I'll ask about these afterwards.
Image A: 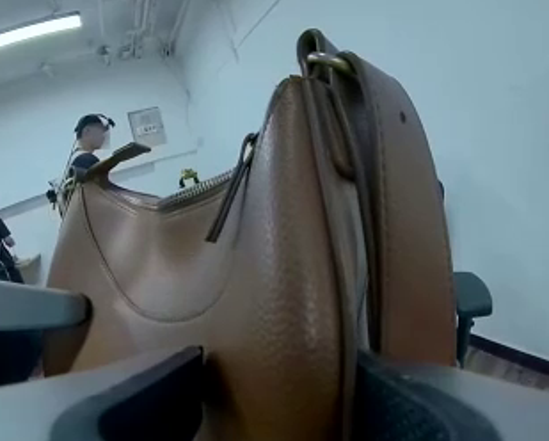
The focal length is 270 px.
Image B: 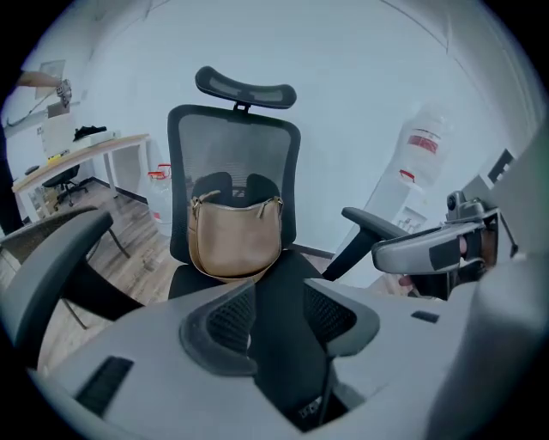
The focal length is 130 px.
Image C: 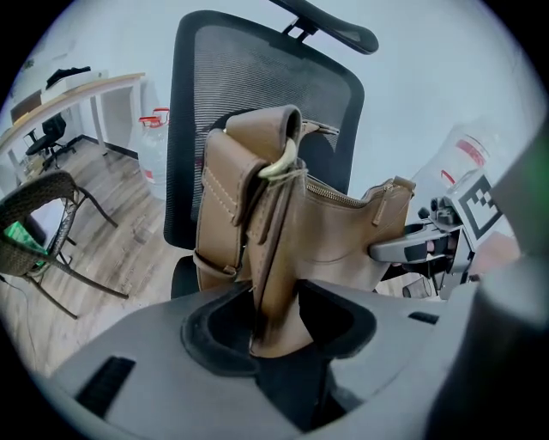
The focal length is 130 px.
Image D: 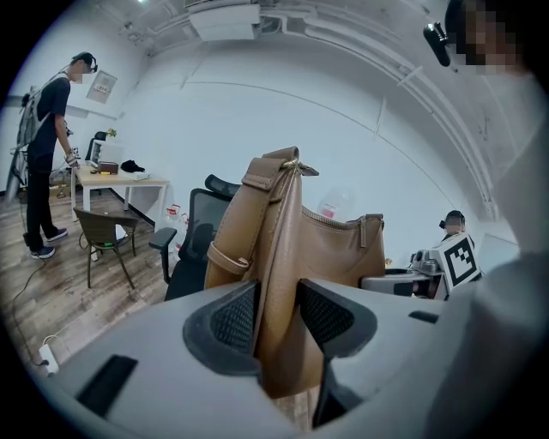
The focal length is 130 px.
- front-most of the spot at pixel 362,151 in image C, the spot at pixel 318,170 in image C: the spot at pixel 318,170 in image C
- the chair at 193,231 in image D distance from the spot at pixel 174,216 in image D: 2 ft
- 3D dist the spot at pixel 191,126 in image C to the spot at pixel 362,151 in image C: 2 ft
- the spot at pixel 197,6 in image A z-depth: 8 ft
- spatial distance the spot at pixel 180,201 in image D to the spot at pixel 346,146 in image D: 6 ft
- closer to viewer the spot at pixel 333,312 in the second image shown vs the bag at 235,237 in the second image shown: the spot at pixel 333,312 in the second image shown
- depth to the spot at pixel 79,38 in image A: 8 ft
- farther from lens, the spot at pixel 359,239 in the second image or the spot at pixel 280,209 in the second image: the spot at pixel 280,209 in the second image
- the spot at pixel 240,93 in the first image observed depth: 8 ft
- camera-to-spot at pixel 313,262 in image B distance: 3 ft
